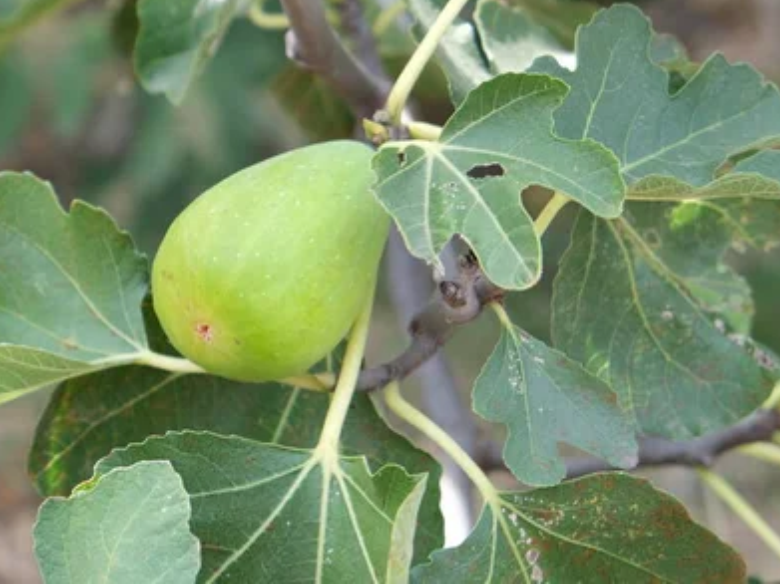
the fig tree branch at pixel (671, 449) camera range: 47 cm
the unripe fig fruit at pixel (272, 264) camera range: 38 cm
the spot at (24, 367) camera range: 40 cm
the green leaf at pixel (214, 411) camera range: 43 cm
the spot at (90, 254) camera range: 43 cm
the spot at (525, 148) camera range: 38 cm
